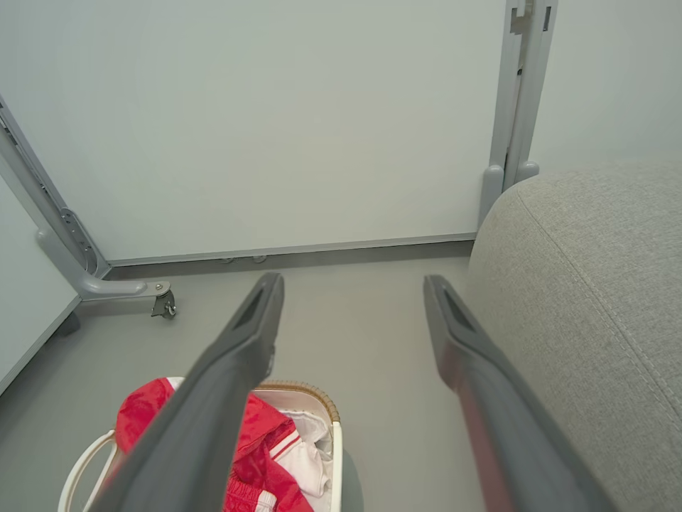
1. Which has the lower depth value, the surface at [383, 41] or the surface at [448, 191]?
surface at [383, 41]
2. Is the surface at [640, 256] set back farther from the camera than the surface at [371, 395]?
no
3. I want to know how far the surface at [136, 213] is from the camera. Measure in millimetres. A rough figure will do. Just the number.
863
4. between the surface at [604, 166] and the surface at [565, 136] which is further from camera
surface at [565, 136]
